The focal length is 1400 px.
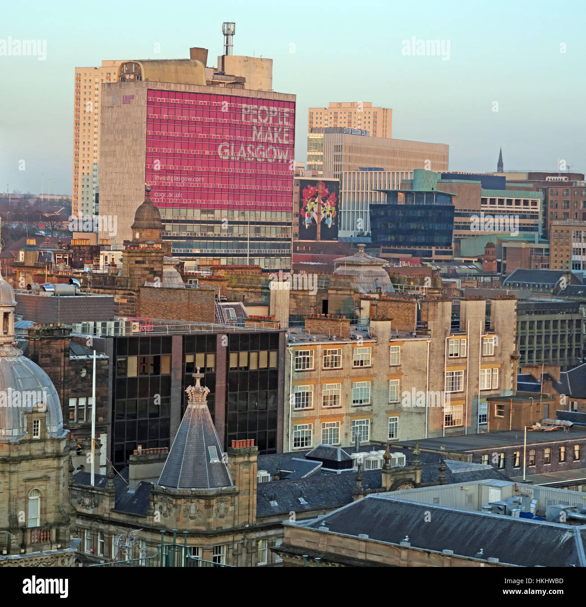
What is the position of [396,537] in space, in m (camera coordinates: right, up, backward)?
(5.00, -11.28, -67.25)

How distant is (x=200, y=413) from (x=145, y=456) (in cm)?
850

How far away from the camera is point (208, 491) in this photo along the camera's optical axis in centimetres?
7131

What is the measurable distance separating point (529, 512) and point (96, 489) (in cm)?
2352

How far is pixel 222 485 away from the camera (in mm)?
72000

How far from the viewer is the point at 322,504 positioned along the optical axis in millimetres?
78750

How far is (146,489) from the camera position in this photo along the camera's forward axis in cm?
7669

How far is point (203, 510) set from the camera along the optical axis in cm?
7125

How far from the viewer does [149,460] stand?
78812 mm

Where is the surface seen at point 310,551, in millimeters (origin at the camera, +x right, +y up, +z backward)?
(848, -12140, -68312)

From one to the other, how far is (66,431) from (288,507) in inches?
532

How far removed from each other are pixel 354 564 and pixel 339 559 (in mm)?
1002

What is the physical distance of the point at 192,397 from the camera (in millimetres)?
71062

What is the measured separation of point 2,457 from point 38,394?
3.58 meters

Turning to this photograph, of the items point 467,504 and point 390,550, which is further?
point 467,504

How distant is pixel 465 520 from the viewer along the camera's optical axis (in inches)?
2633

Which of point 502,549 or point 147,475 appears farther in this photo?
point 147,475

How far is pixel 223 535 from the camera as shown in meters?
71.9

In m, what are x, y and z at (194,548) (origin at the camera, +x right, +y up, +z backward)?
(-5.01, -12.45, -71.06)

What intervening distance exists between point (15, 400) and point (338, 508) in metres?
20.1
